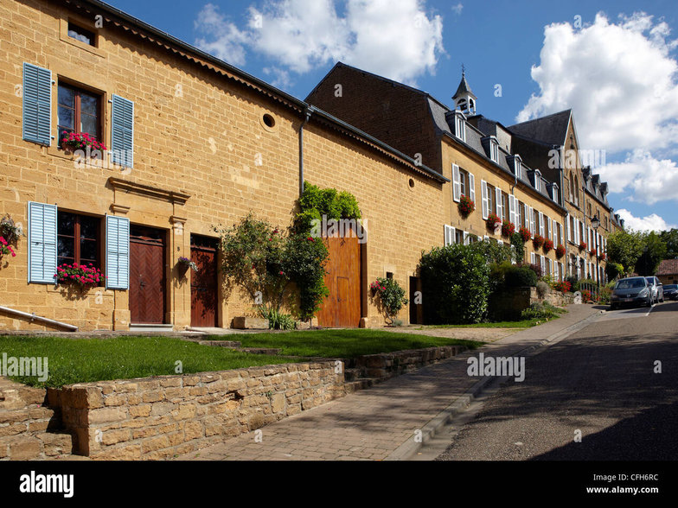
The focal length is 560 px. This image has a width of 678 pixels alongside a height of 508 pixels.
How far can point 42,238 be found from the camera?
33.0 ft

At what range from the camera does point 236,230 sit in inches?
551

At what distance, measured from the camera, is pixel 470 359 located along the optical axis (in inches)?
432

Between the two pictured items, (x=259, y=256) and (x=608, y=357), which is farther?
(x=259, y=256)

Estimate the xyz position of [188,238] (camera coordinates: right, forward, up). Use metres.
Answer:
(-3.47, 12.86, 0.35)

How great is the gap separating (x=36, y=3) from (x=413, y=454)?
411 inches

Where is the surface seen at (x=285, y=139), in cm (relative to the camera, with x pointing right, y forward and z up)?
(-151, 1590, 326)

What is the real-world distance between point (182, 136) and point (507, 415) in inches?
380

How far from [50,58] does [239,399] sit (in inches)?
319

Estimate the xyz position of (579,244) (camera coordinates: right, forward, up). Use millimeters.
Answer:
(19353, 44907, 803)

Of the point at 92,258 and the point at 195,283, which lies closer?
the point at 92,258

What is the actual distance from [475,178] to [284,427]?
23.1 meters

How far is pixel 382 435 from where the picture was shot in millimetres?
6051

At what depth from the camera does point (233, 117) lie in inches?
564

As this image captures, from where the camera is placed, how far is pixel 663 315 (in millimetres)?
18282

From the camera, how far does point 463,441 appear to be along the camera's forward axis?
5.86 meters

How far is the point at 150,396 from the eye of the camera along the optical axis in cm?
521

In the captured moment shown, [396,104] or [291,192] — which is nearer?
[291,192]

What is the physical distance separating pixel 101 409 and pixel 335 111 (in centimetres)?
2460

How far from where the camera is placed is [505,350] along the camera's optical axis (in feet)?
40.4

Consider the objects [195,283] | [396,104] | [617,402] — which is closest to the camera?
[617,402]

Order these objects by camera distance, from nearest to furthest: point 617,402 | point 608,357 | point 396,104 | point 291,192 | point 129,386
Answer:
1. point 129,386
2. point 617,402
3. point 608,357
4. point 291,192
5. point 396,104

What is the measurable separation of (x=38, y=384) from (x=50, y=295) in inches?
222
